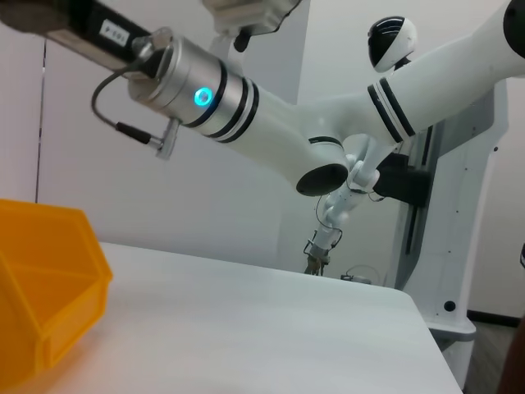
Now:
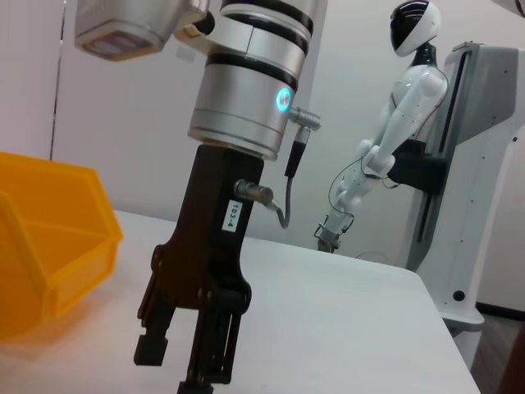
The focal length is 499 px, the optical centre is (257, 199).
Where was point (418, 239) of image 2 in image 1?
[406, 251]
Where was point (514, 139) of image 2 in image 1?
[495, 148]
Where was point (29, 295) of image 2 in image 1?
[21, 346]
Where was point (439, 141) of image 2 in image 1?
[421, 154]
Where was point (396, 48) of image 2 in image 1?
[375, 65]
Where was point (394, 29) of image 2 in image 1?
[371, 46]
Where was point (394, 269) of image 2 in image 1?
[380, 289]
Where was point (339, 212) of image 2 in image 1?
[327, 227]
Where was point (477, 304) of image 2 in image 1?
[469, 312]
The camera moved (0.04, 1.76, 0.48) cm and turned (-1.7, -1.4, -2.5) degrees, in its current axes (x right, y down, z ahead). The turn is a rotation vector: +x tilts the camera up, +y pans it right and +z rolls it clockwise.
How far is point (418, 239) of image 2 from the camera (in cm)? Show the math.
In image 1: (406, 251)
Lens distortion: small
Without the rotation = (406, 251) rotated by (1.7, 1.4, 2.5) degrees = (417, 243)
Shift in y = 243 - 239 = 4 px, too small to triangulate
Estimated depth ≈ 202.6 cm
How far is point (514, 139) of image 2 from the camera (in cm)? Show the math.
In image 1: (495, 148)
Lens distortion: small
Without the rotation = (495, 148) rotated by (1.7, 1.4, 2.5) degrees = (513, 143)
Shift in y = 143 - 139 = 4 px, too small to triangulate
Estimated depth ≈ 186.4 cm
